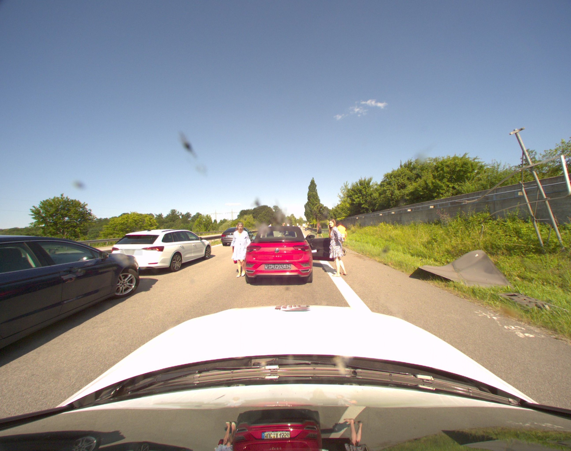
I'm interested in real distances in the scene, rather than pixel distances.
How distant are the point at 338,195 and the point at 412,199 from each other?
25.4m

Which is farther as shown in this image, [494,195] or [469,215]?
[469,215]

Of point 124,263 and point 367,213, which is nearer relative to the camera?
point 124,263

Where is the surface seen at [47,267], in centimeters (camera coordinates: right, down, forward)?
(-349, 61, 308)

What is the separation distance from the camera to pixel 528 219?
7649 mm

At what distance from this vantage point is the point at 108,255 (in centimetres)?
395

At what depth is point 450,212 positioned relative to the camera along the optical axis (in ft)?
38.4

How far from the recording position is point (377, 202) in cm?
2685

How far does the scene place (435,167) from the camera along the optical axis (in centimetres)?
1497

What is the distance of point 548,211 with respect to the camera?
23.6ft

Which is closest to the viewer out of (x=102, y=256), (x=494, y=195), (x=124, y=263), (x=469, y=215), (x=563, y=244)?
(x=102, y=256)

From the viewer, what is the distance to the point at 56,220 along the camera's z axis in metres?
27.5

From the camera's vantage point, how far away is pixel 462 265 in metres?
7.13

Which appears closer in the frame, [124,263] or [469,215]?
[124,263]

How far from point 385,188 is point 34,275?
20804 mm

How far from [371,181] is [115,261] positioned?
27.7 m

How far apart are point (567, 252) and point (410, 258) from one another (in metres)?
3.96

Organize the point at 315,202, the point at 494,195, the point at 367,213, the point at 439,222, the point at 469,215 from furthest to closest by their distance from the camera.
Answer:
the point at 315,202 → the point at 367,213 → the point at 439,222 → the point at 469,215 → the point at 494,195

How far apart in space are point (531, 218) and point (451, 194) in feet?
27.3

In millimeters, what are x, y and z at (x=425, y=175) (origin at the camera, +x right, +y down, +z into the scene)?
(9840, -3506, 15489)

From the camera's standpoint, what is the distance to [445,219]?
10835 mm

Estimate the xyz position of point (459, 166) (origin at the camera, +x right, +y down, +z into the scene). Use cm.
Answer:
(1050, -353, 1319)

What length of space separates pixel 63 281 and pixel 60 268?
0.71ft
